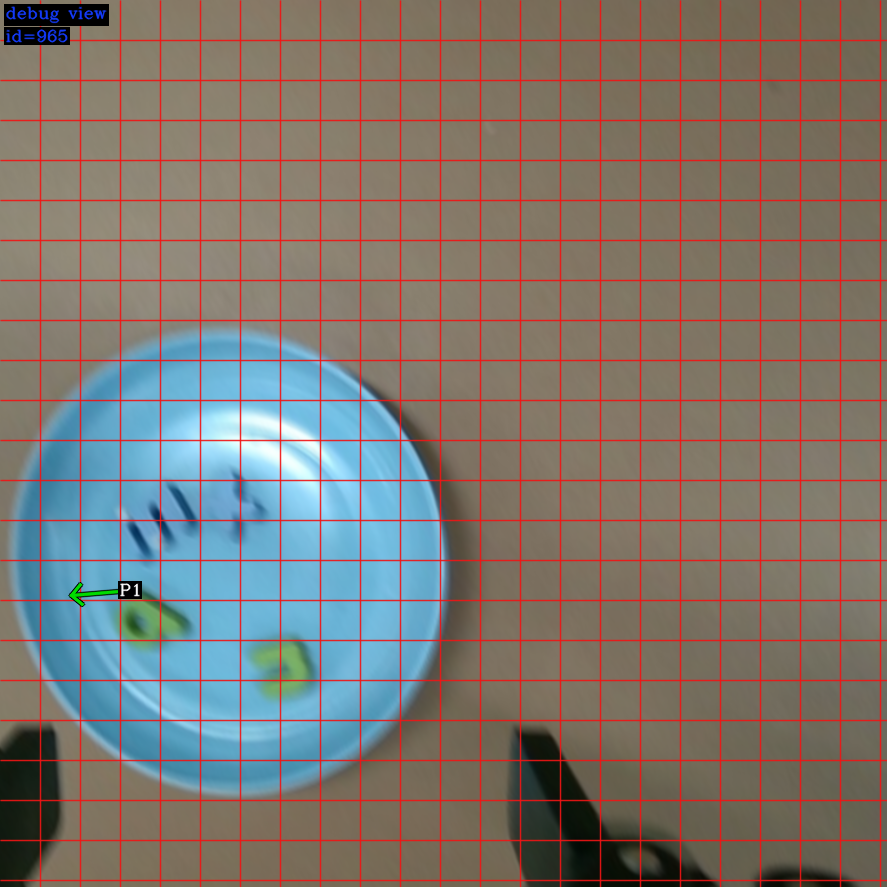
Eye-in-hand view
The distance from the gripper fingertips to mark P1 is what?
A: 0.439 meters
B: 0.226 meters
B
